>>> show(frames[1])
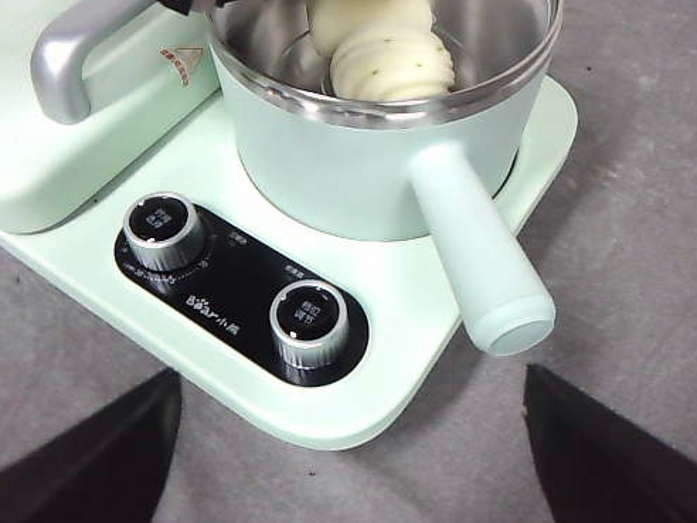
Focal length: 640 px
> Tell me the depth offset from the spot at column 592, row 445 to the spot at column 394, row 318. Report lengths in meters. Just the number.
0.194
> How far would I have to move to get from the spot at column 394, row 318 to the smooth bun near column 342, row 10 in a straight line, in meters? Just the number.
0.150
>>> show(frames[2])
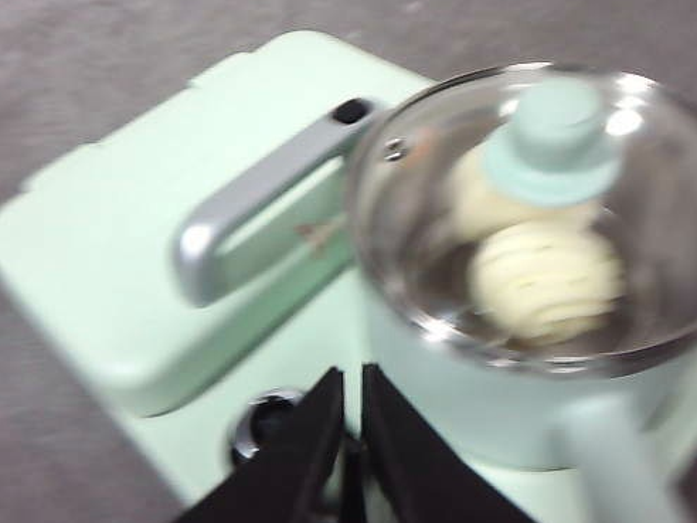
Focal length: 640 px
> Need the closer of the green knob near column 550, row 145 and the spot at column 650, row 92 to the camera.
green knob near column 550, row 145
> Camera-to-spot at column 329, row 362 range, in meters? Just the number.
0.314
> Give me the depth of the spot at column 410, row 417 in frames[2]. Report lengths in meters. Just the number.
0.100
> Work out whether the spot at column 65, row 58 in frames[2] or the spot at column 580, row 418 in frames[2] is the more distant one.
spot at column 65, row 58 in frames[2]
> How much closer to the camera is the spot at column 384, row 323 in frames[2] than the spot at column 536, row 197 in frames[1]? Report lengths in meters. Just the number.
0.073
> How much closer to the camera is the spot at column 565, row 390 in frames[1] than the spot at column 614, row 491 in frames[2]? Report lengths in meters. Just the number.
0.099
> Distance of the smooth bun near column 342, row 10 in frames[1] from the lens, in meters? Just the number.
0.305
